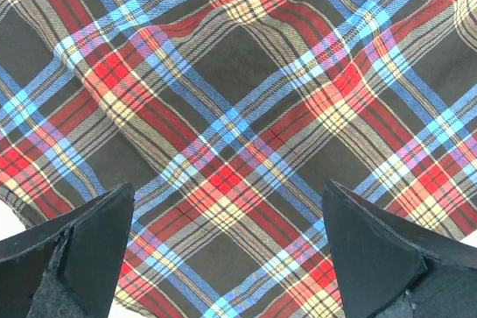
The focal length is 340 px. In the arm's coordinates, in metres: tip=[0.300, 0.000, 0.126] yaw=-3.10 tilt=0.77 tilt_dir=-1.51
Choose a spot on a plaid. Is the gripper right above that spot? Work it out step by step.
Plaid: pixel (223, 74)
Spot straight below the gripper: (230, 156)
Gap right in the picture ≈ -0.005 m
Gap up in the picture ≈ 0.059 m
Picture right, in the arm's axes = (cos(yaw), sin(yaw)) = (cos(-3.10), sin(-3.10)) = (-0.999, -0.042)
Picture up, in the arm's axes = (-sin(yaw), cos(yaw)) = (0.042, -0.999)
Move = gap right * picture right + gap up * picture up = -0.005 * (-0.999, -0.042) + 0.059 * (0.042, -0.999) = (0.007, -0.059) m
Goal = tip + move = (0.300, 0.000) + (0.007, -0.059) = (0.307, -0.059) m
Length of the move = sqrt(0.007^2 + (-0.059)^2) = 0.059 m
Lined up (within 0.02 m)? 0.059 >= 0.02, so no
